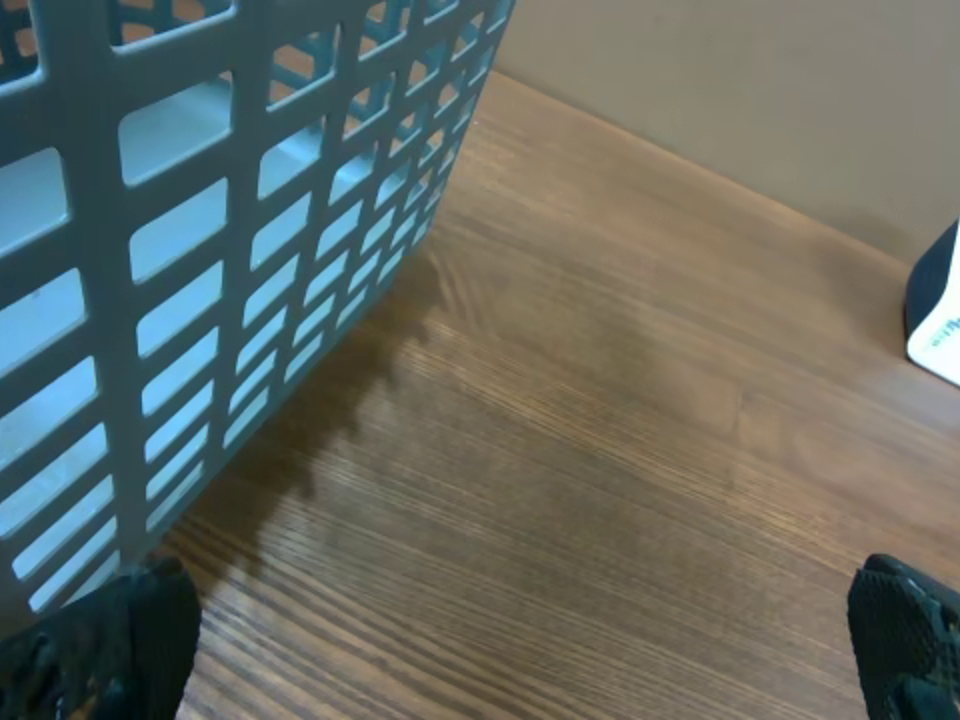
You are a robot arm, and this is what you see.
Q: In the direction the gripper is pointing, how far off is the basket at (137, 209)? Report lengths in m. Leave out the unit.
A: 0.038
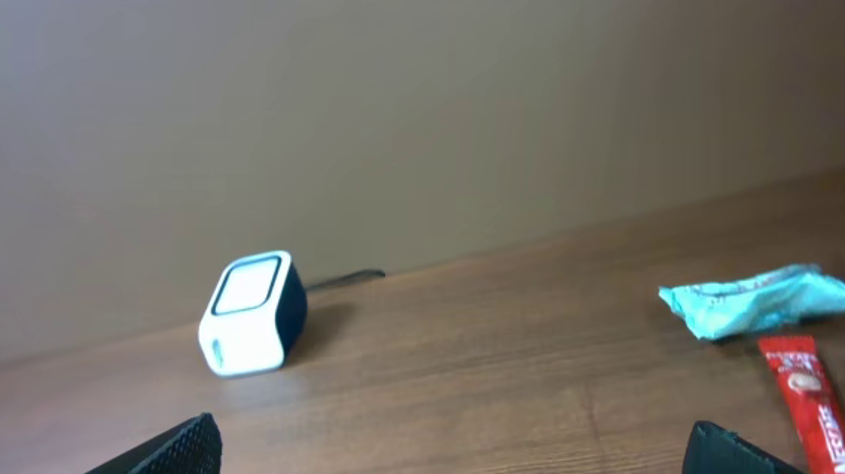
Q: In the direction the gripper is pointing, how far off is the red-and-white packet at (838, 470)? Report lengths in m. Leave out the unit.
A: 0.111
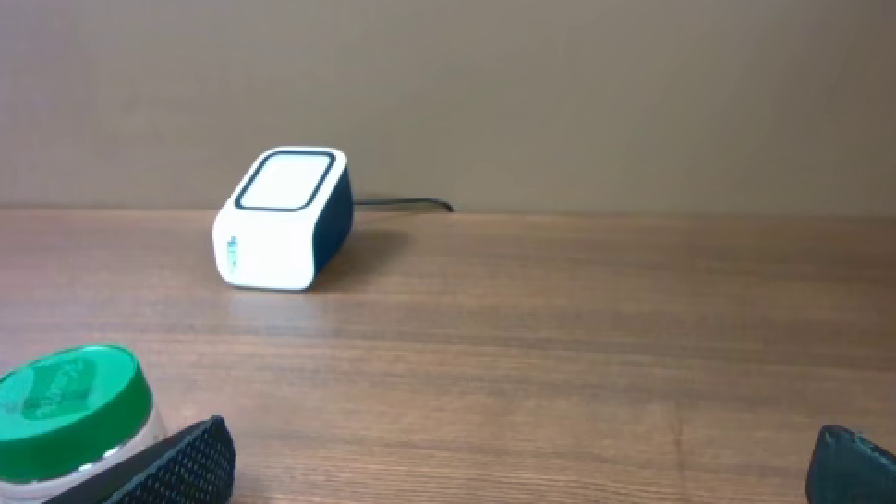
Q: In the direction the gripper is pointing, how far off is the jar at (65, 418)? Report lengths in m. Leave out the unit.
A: 0.122
